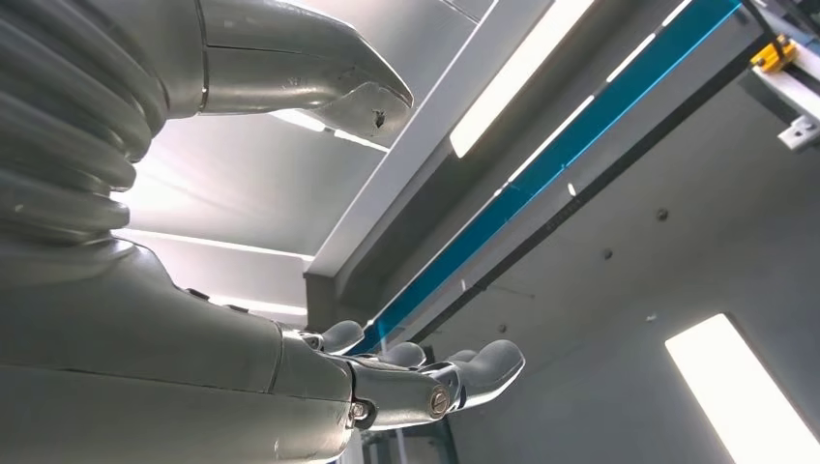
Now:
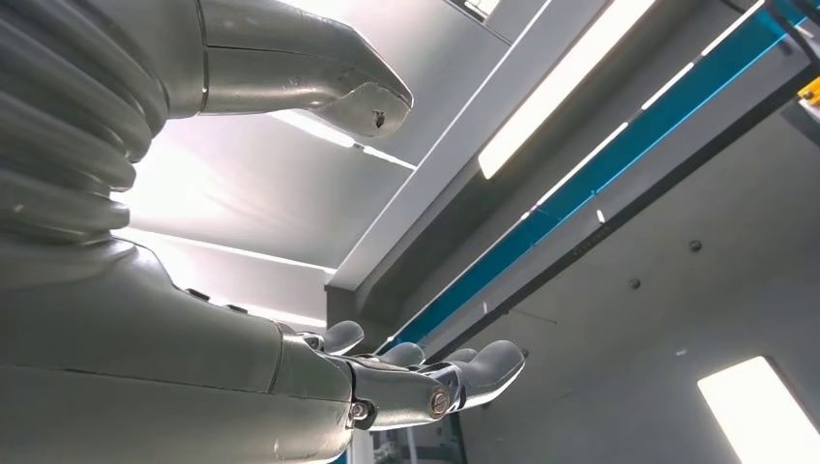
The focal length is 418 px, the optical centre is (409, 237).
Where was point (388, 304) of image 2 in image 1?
[367, 287]
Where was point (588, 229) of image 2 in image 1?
[560, 203]
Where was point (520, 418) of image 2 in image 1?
hidden
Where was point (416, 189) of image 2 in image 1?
[390, 172]
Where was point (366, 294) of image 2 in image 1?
[346, 279]
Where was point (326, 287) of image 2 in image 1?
[305, 275]
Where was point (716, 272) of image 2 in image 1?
[682, 238]
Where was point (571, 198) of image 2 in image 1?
[542, 173]
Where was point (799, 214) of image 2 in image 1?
[756, 179]
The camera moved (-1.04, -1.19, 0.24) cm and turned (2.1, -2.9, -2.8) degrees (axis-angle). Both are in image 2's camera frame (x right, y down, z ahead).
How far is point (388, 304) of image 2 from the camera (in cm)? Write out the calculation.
Match in image 1: (367, 287)
Lens distortion: small
Corrected for the turn = (367, 287) rotated by (-2.1, 2.9, 2.8) degrees = (385, 301)
Disparity in x = 385 - 388 = -3 px, too small to triangulate
Depth: about 247.2 cm
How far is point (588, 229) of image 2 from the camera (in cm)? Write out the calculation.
Match in image 1: (560, 203)
Lens distortion: small
Corrected for the turn = (560, 203) rotated by (-2.1, 2.9, 2.8) degrees = (585, 226)
Disparity in x = 585 - 588 = -3 px, too small to triangulate
Depth: about 158.5 cm
